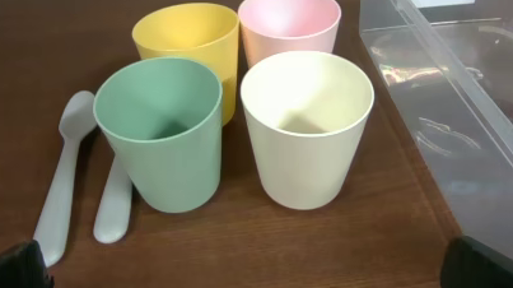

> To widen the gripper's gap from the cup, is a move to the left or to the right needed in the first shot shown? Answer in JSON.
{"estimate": "right"}
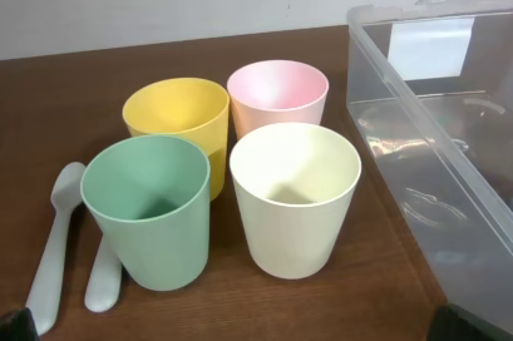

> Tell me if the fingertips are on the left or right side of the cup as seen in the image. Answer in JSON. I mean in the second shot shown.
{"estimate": "right"}
